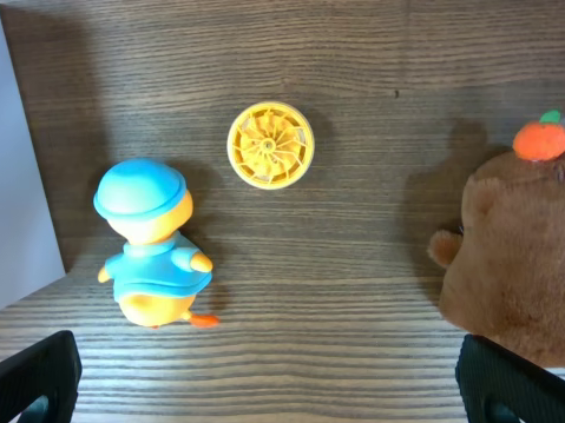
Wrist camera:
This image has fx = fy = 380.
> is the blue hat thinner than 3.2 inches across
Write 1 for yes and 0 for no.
1
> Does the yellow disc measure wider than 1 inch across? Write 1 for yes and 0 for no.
1
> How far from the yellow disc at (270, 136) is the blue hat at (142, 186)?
3.1 inches or so.
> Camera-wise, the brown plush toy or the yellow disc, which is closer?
I'd say the brown plush toy.
